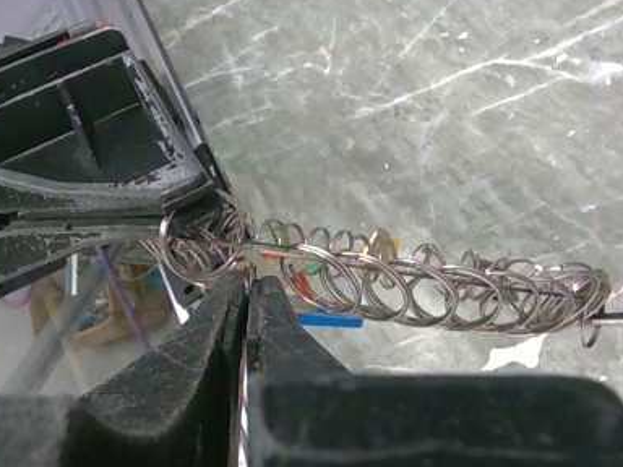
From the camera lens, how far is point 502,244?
1.338 feet

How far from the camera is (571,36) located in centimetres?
40.0

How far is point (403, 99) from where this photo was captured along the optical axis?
1.485 ft

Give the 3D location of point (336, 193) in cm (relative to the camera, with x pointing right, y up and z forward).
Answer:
(1.8, 2.9, 47.1)

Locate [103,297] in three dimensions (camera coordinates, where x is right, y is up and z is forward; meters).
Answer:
(-0.196, -0.060, 0.590)

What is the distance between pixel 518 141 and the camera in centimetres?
41.0

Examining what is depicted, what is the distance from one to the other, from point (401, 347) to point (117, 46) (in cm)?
29.6

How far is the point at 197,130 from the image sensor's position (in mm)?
541

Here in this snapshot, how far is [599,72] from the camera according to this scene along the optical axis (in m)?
0.390

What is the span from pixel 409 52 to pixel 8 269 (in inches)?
13.42

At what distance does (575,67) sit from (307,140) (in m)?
0.192

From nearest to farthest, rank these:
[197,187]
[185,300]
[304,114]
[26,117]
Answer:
[197,187]
[26,117]
[304,114]
[185,300]

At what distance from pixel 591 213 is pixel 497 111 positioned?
88mm

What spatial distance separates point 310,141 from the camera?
0.488 metres

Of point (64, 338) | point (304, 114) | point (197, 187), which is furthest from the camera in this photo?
point (64, 338)

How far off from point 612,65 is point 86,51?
1.044ft

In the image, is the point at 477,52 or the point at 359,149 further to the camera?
the point at 359,149

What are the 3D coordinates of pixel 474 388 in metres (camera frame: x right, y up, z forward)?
(0.011, -0.010, 0.044)

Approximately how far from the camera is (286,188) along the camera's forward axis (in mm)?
494

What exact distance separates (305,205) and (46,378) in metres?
0.328

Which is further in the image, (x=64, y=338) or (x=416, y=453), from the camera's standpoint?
(x=64, y=338)

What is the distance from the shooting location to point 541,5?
41.2 cm

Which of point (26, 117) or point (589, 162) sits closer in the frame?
point (26, 117)
